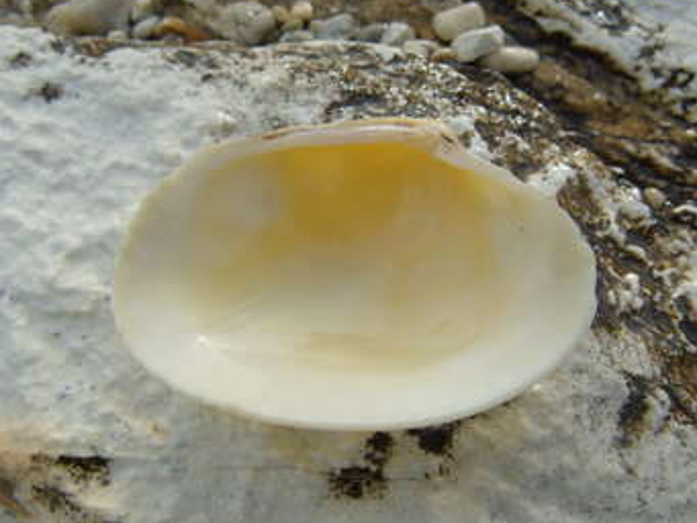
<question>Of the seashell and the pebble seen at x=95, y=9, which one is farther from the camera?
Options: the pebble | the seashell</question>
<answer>the pebble</answer>
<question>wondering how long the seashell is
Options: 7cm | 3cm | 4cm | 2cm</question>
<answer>4cm</answer>
